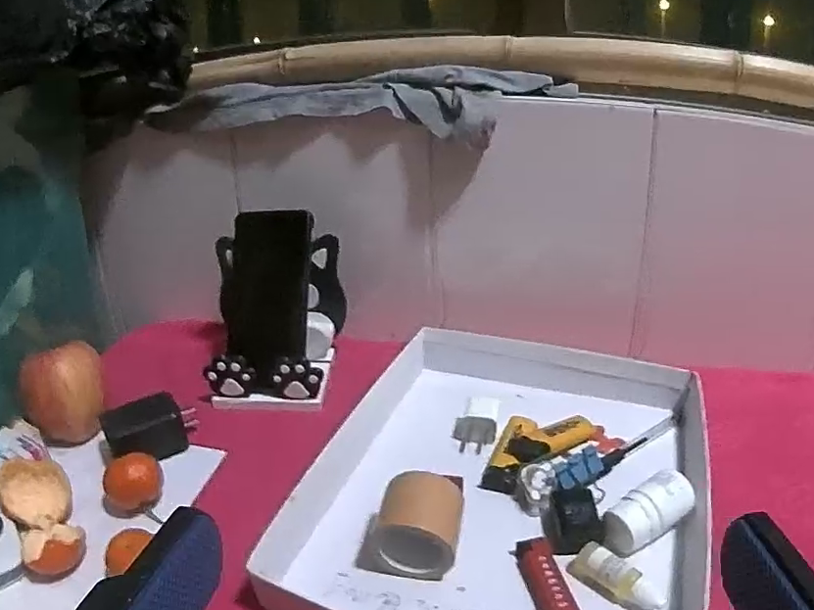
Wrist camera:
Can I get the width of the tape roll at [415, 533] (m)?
0.049
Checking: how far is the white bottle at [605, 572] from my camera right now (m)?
0.342
